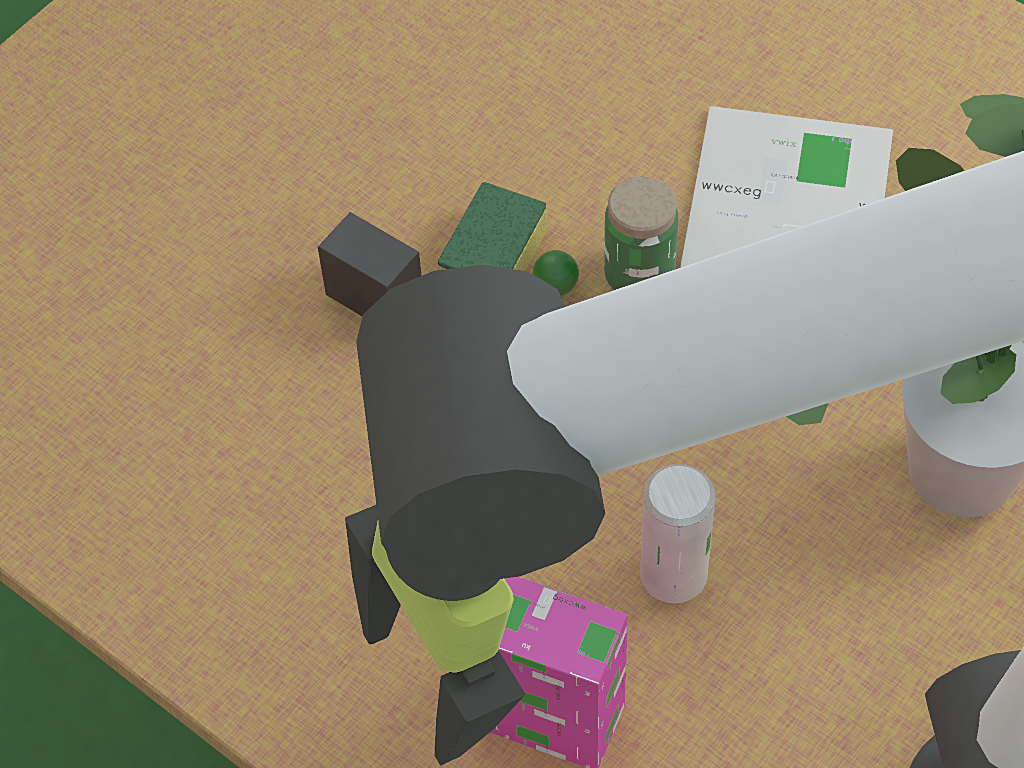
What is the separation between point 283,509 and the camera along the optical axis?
5.906 feet

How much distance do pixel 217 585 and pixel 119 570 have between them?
0.265ft

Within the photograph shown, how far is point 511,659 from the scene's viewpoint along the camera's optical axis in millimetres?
1562

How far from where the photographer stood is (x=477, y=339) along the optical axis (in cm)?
104.9

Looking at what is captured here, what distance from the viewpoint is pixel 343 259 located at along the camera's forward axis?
1.844 meters

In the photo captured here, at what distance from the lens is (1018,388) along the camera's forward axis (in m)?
1.711

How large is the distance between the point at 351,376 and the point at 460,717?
703 mm

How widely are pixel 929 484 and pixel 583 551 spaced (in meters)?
0.278

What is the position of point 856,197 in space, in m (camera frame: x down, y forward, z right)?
(-0.163, 1.941, 0.301)

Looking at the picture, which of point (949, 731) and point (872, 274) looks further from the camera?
point (949, 731)

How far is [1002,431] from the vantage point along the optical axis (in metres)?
1.691

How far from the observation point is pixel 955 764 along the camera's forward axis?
4.992 ft

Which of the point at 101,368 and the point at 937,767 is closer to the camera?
the point at 937,767

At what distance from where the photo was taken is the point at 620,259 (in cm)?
185.4

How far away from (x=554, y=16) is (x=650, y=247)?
343 millimetres

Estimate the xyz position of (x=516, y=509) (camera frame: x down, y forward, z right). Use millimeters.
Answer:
(59, 1041, 2)

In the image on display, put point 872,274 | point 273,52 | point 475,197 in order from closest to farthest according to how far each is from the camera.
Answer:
point 872,274 → point 475,197 → point 273,52

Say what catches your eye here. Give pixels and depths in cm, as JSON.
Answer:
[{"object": "can", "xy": [676, 533], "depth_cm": 164.3}, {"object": "ball", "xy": [557, 270], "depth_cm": 187.3}]
